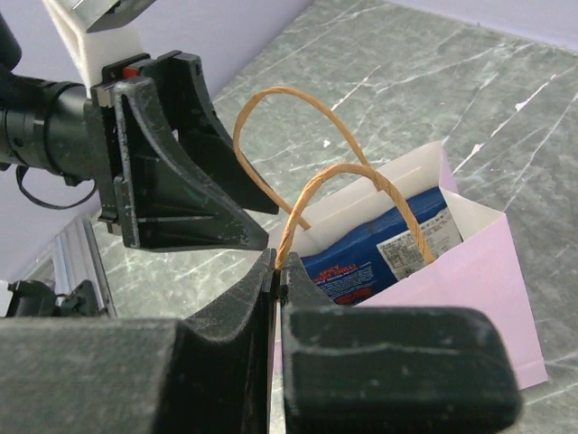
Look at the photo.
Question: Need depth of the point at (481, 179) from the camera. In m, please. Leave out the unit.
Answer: 0.403

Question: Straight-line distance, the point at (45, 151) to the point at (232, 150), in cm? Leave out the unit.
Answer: 11.5

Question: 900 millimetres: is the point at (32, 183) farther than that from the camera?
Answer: No.

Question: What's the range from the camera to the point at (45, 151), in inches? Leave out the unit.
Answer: 8.1

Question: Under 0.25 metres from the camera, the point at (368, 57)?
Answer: No.

